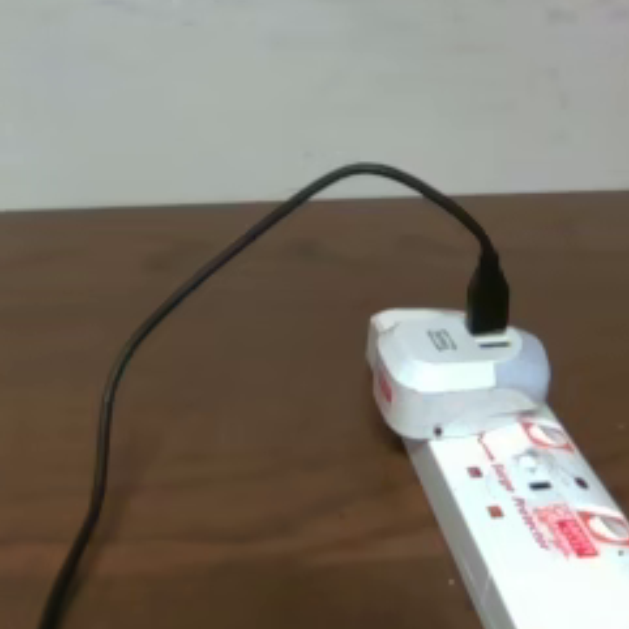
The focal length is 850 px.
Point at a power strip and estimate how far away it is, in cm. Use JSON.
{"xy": [578, 601], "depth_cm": 27.8}
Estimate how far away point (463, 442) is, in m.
0.35
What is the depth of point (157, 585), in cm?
31.7
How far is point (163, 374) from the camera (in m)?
0.44
